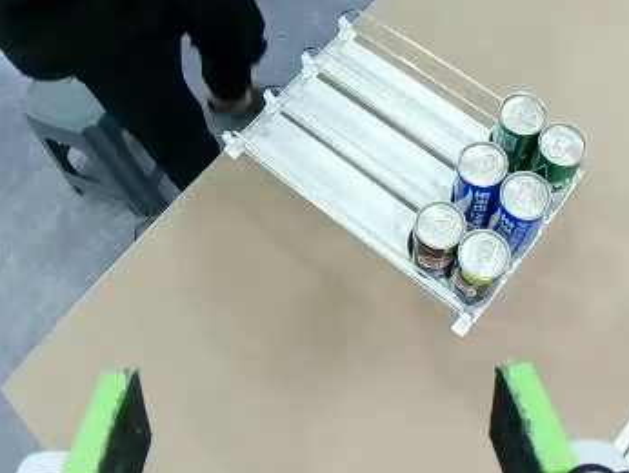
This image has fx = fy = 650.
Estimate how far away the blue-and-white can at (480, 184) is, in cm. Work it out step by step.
True size ≈ 4.6 cm
Edges: (456, 177), (499, 191)
Size in the image = √((499 - 456)² + (191 - 177)²) = 45 px
Distance = focal length · true size / size in the image = 650 · 4.6 / 45 = 66.4 cm
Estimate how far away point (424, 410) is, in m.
0.685
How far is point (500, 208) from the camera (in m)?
0.630
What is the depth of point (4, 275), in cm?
176.8
